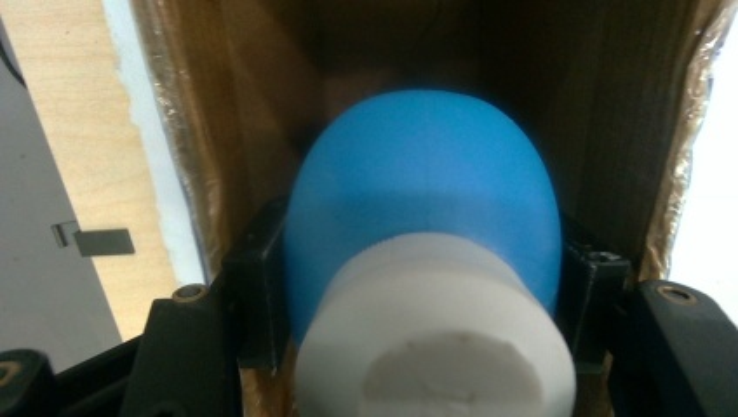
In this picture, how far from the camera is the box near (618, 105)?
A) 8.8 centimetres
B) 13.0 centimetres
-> A
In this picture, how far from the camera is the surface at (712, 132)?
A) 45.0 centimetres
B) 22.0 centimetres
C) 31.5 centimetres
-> B
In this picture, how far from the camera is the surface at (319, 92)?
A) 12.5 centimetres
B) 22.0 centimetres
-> B
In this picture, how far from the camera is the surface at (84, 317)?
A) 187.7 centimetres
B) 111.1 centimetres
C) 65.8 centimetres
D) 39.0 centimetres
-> B
